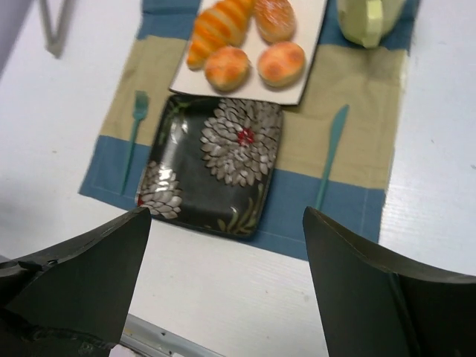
Q: Ranked by vertical place in the image, with rank 1 nearest the top edge, which of the teal fork at <141, 107> or the striped croissant at <220, 26> has the higher-numbered rank?
A: the teal fork
Q: Which way should the gripper drift, left or right, to steer clear of the teal fork at <141, 107>?
A: right
Q: Which way, left or right, should a helper shove the bun at <281, 63>, as seen by the camera, so the gap between it and the gripper shrinks?
A: left
Q: Suppose the bun at <281, 63> gets carried past the teal fork at <141, 107> to its far side. Would it go left or right across the image?
A: left
